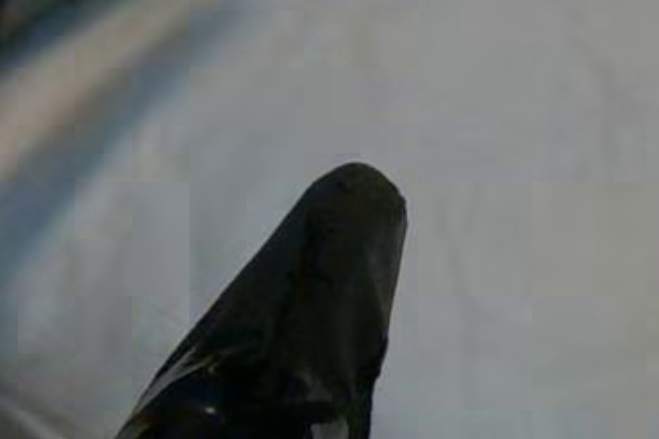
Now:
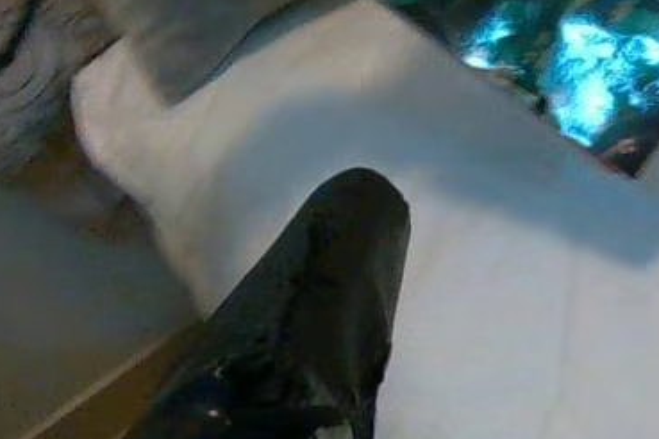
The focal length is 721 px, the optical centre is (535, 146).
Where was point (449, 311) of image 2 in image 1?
hidden
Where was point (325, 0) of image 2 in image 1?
[55, 29]
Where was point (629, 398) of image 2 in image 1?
[557, 350]
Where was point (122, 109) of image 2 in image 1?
out of view
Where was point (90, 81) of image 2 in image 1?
out of view
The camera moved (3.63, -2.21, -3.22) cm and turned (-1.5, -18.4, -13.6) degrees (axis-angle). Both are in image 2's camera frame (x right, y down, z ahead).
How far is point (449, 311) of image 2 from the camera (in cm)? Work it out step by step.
In image 1: hidden, so can't triangulate
Depth by eye ≈ 32.5 cm
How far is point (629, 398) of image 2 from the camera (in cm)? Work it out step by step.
In image 1: (557, 350)
Lens distortion: small
Corrected for the turn = (557, 350) rotated by (1.5, 18.4, 13.6) degrees = (746, 368)
Shift in x = 746 - 629 = 117 px
Pixels from centre = 746 - 535 = 211 px
Depth = (focal length × move right - pixels from centre × move ahead) / shift = (721 × 3.63 - 211 × (-3.22)) / 117 = (2617.23 - (-679.42)) / 117 = 3296.65 / 117 = 28.2 cm
